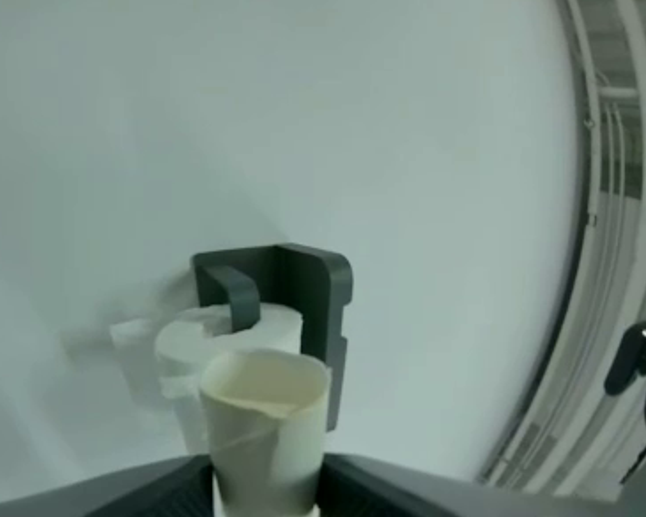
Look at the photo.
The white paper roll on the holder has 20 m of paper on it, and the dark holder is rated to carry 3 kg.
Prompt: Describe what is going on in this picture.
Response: A gripper holds a pale, hollow tube in front of a plain white surface. Behind the tube, a white paper roll sits on a dark grey holder. Pipes or cables run along the right side of the view.

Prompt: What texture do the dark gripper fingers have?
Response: Fine ridges

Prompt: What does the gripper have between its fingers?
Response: It is holding a pale, empty cardboard tube.

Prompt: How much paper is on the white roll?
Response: The white roll has 20 m of paper on it.

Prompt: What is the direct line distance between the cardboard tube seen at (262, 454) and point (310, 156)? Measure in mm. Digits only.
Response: 250

